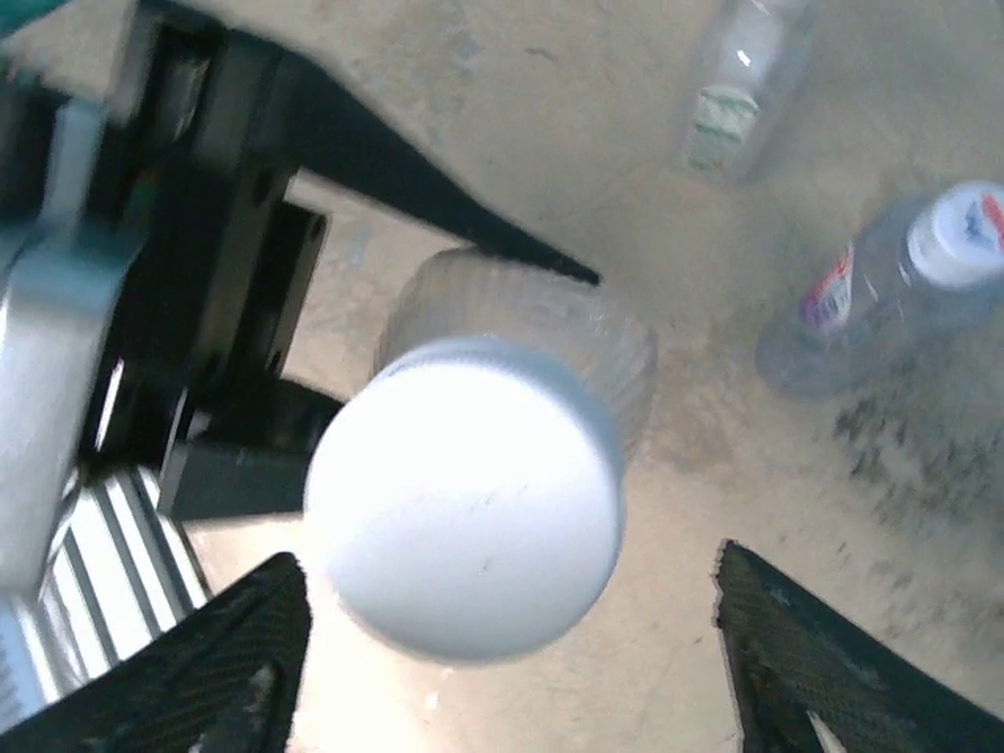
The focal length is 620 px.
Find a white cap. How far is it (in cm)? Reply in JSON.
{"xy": [465, 516], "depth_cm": 7.3}
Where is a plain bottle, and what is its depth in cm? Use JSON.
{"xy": [918, 278], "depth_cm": 22.1}
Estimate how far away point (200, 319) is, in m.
0.121
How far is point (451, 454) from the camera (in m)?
0.072
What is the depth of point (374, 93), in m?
0.449
